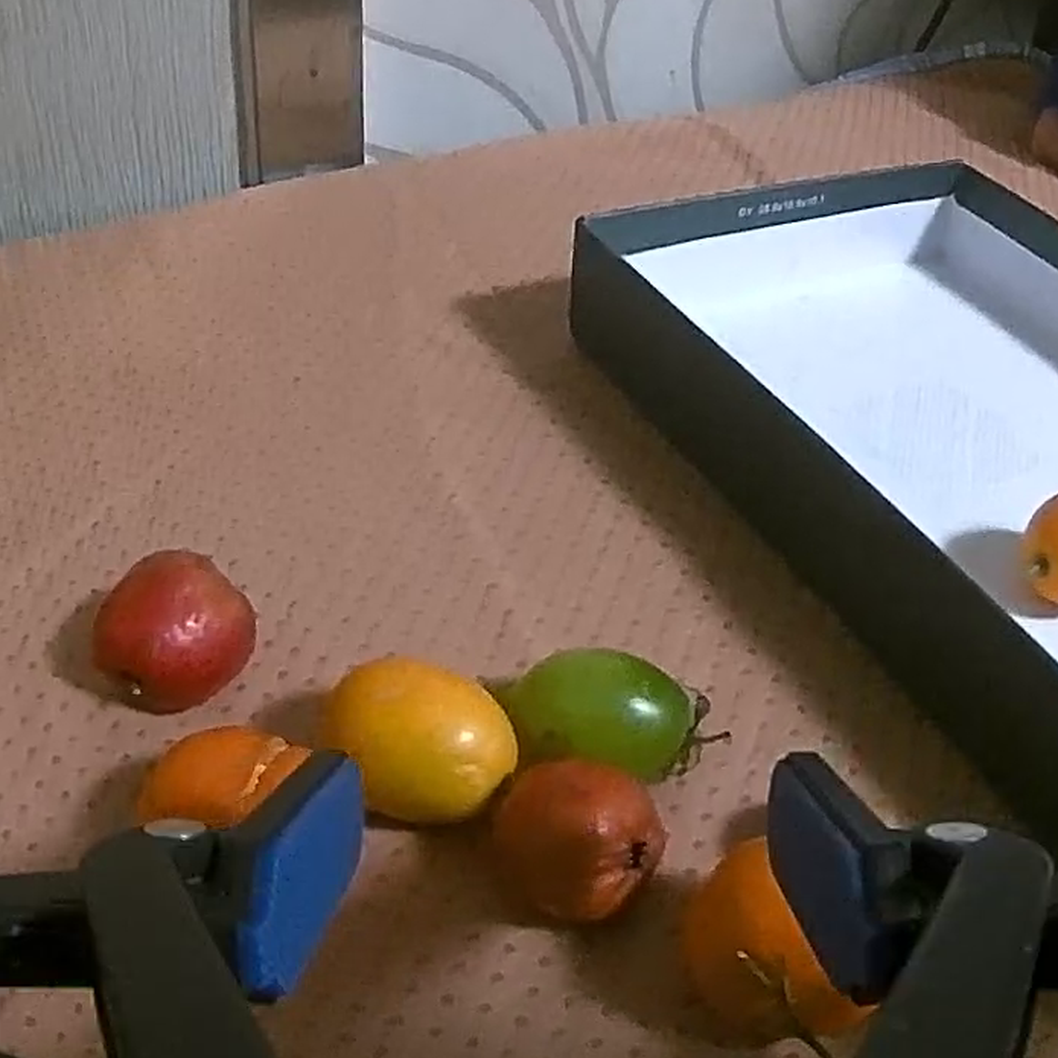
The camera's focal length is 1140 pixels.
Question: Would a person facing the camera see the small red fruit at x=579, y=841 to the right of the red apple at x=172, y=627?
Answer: No.

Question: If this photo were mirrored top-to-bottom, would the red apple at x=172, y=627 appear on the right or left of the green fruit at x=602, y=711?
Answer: Left.

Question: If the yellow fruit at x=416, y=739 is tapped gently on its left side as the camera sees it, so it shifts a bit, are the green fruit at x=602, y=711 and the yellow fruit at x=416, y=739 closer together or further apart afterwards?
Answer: Closer together.

